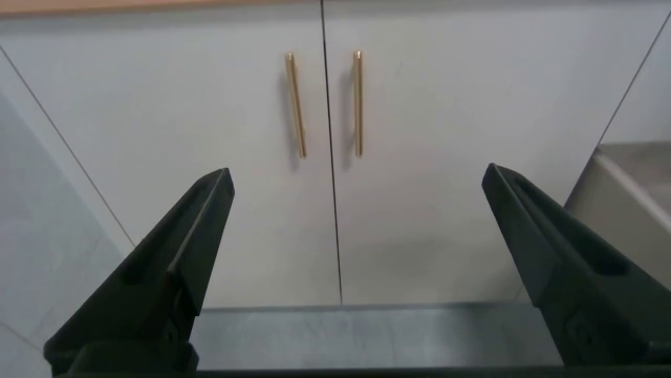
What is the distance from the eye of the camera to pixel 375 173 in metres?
0.492

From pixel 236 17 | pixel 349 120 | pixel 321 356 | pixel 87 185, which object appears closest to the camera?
pixel 236 17

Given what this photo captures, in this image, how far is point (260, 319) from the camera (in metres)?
0.841

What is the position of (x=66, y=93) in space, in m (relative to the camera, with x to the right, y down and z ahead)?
(-0.316, -0.116, 0.409)

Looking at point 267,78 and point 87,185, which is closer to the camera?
point 267,78

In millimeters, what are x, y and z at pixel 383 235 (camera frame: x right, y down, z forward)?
(88, 75, 586)

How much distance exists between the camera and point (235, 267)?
0.645m

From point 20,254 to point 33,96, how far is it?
210mm

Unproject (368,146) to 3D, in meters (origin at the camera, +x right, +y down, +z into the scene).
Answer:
(0.049, -0.060, 0.459)

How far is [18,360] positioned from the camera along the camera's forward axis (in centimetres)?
45.2

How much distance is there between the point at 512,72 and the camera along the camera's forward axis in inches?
15.39

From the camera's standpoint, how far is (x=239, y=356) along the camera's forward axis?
780mm

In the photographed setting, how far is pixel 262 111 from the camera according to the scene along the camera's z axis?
422 millimetres

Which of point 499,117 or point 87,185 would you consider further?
point 87,185

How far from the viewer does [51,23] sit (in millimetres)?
355

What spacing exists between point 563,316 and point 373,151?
1.289 ft

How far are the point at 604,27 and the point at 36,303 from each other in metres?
0.779

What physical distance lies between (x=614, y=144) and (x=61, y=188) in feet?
2.586

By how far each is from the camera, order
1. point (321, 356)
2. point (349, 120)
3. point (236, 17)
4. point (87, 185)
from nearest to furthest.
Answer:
point (236, 17) < point (349, 120) < point (87, 185) < point (321, 356)

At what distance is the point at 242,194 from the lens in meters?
0.518

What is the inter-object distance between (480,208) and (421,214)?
0.307 ft

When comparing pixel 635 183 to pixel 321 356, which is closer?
pixel 635 183

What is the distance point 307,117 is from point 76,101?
0.281 metres
